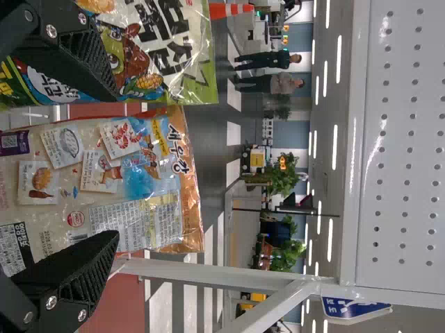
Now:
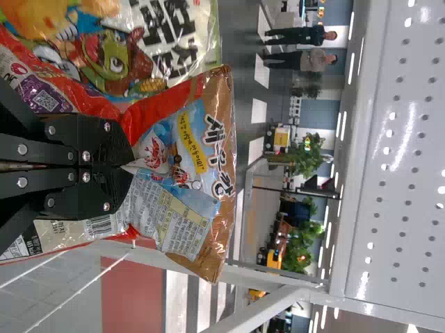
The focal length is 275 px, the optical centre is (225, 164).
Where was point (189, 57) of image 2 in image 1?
[184, 54]
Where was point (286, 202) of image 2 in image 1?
[266, 222]
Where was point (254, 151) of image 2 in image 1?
[232, 173]
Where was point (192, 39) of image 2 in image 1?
[186, 37]
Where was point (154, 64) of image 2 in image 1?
[150, 60]
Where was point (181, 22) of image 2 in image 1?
[176, 20]
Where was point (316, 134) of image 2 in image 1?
[290, 153]
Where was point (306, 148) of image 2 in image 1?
[281, 167]
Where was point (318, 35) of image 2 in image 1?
[285, 59]
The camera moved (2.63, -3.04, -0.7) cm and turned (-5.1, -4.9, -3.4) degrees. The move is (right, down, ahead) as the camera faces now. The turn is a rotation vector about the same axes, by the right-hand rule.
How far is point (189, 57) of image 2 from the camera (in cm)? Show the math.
Match in image 1: (184, 54)
Lens distortion: small
With the camera's turn undone = (184, 54) rotated by (5.1, 4.9, 3.4) degrees = (214, 24)
Parallax in y = 24 - 57 = -33 px
Pixels from centre = 24 - 164 = -140 px
Depth = (focal length * move down - pixels from centre * move ahead) / parallax = (275 * (-3.04) - (-140) * (-0.7)) / (-33) = (-836 - 98) / (-33) = -934 / (-33) = 28.3 cm
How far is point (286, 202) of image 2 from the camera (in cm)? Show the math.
Match in image 1: (266, 222)
Lens distortion: small
With the camera's turn undone = (266, 222) rotated by (5.1, 4.9, 3.4) degrees = (287, 201)
Parallax in x = 287 - 286 = 1 px, too small to triangulate
Estimated depth ~ 906.6 cm
